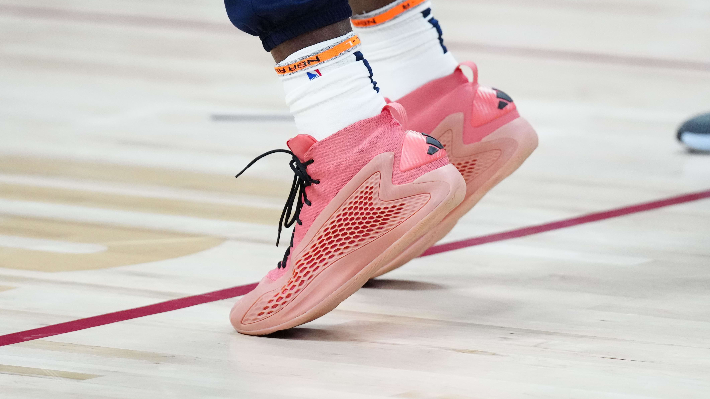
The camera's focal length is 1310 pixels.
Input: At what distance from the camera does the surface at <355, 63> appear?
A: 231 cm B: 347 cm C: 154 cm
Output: C
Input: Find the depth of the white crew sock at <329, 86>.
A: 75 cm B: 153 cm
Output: B
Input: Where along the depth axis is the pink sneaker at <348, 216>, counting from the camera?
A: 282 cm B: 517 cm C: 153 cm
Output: C
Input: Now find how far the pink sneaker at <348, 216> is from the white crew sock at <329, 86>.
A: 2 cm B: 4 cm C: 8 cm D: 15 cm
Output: D
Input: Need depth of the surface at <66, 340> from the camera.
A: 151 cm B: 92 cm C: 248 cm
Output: A
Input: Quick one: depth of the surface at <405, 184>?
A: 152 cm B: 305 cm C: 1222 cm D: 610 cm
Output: A
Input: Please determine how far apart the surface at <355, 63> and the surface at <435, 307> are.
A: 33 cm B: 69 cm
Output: A
